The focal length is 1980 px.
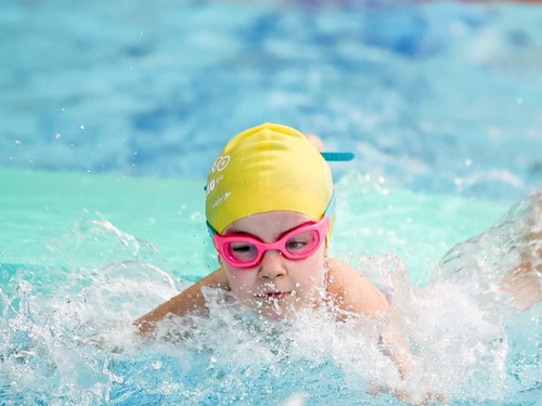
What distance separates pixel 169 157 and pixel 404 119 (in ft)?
6.31

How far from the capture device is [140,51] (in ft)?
48.3

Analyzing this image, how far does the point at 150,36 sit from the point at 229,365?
971cm

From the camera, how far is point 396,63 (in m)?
14.7

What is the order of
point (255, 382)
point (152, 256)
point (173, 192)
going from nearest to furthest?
point (255, 382), point (152, 256), point (173, 192)

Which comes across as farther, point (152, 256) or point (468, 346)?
point (152, 256)

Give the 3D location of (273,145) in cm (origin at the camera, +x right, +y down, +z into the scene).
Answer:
(1, -17, 577)

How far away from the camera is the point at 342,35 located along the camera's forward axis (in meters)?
15.1

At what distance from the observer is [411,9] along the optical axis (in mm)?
15507

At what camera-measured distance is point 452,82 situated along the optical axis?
14.7 metres

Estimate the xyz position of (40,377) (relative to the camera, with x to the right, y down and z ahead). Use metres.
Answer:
(-0.61, 0.46, 5.24)

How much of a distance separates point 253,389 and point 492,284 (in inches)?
54.9

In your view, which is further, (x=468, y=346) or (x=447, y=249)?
(x=447, y=249)

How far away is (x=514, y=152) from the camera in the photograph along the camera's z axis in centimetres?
1367

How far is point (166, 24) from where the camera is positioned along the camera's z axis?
1516 centimetres

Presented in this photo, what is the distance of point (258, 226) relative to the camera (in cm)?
548

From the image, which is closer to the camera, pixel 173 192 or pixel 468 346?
pixel 468 346

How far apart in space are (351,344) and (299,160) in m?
0.60

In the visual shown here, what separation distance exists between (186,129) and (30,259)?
5.87 meters

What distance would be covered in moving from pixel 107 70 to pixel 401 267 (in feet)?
28.7

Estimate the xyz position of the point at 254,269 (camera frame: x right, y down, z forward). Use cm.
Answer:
(-5, 18, 541)

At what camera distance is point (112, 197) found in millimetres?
10597

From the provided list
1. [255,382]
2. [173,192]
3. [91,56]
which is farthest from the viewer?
[91,56]
